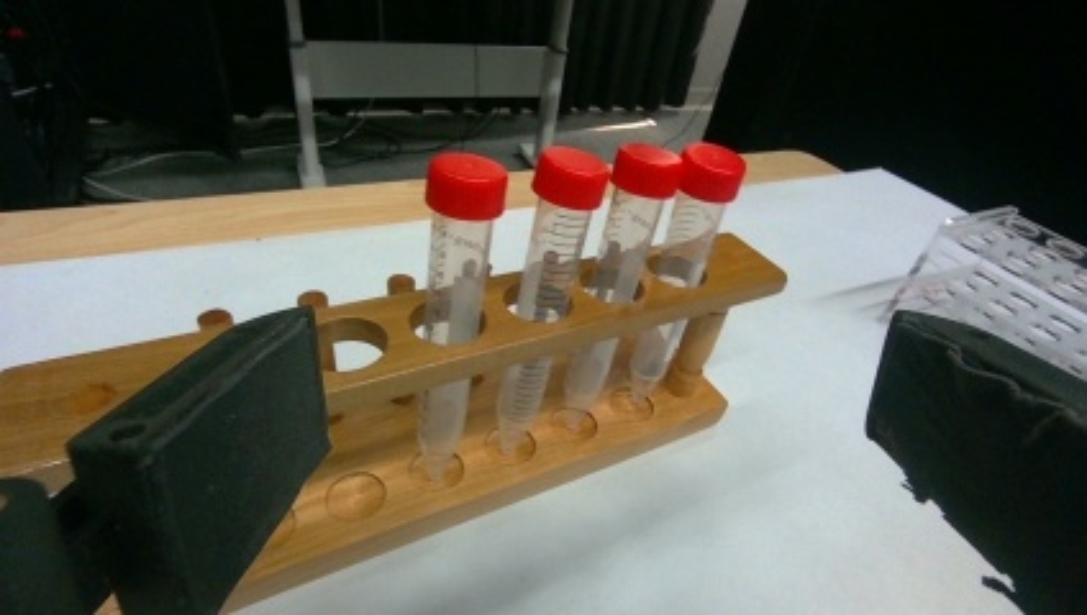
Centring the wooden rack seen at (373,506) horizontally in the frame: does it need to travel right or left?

Right.

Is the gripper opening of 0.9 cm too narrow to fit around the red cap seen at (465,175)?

Yes.

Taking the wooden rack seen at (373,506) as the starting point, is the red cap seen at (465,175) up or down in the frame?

Up.

